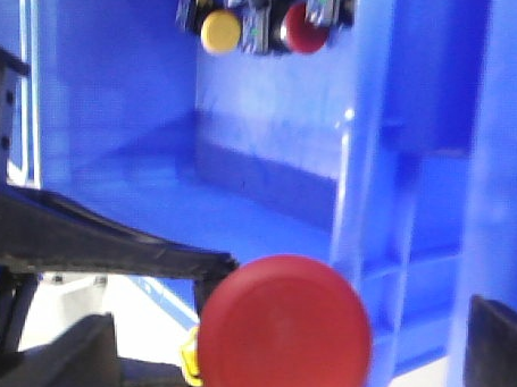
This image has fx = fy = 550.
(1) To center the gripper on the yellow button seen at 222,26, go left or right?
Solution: That's left.
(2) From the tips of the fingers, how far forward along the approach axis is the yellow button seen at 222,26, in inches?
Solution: Still 16.0 in.
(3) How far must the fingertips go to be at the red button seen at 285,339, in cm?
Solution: About 0.5 cm straight-line.
